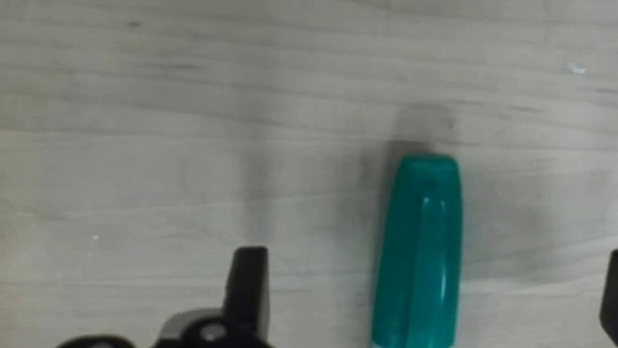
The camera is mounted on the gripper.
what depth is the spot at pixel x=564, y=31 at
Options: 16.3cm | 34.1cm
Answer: 16.3cm
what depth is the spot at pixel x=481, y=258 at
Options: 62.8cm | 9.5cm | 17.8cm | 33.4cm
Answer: 17.8cm
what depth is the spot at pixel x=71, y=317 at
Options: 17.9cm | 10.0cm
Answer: 17.9cm
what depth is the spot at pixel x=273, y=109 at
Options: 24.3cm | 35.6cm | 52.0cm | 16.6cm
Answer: 16.6cm
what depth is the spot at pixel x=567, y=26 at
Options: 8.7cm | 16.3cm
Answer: 16.3cm
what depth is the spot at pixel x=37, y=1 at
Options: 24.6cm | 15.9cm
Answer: 15.9cm
